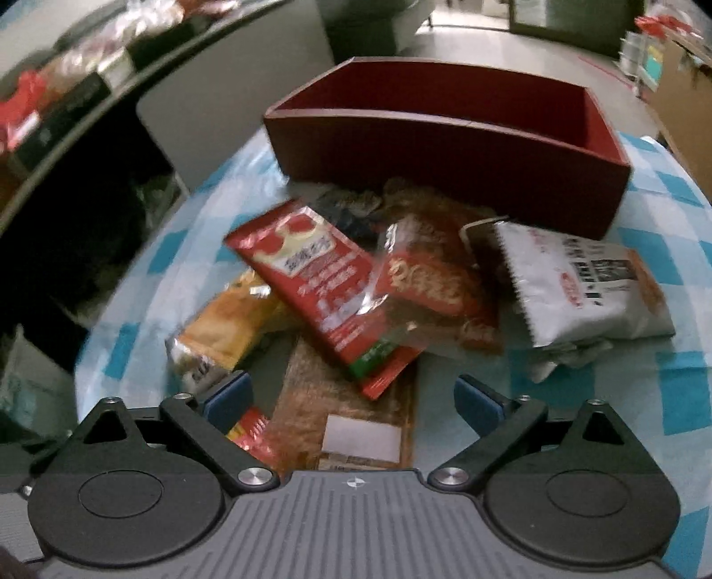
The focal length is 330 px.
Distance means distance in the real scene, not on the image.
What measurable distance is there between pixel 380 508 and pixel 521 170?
0.684 feet

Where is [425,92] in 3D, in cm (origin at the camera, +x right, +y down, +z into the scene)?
(7.9, -23.6, 31.7)

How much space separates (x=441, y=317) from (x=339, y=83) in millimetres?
297

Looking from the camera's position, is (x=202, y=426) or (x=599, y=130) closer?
(x=202, y=426)

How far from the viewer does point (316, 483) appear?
56mm

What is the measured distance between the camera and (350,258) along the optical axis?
0.187m

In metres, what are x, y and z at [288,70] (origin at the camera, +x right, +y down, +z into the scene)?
(-0.146, -0.496, 0.580)

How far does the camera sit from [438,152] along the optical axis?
0.203 meters

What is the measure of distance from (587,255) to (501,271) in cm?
5.4

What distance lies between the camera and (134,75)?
0.348 metres

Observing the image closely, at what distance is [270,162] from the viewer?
31.8 centimetres

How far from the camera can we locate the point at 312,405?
151 millimetres

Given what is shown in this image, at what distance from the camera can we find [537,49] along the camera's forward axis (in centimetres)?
99.0

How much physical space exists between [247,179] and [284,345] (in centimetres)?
19.8

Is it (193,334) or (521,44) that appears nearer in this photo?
(193,334)

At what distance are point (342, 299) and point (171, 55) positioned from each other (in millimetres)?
478

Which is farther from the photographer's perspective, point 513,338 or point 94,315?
point 94,315

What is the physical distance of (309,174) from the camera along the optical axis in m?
0.272

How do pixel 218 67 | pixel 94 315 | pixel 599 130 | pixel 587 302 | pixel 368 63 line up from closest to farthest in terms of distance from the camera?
pixel 587 302 < pixel 599 130 < pixel 368 63 < pixel 94 315 < pixel 218 67

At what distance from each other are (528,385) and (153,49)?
0.687 m

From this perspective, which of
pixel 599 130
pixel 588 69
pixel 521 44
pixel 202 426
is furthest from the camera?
pixel 521 44

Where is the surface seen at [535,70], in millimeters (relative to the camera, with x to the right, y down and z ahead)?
(666, -857, 874)

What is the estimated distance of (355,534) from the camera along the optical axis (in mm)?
43
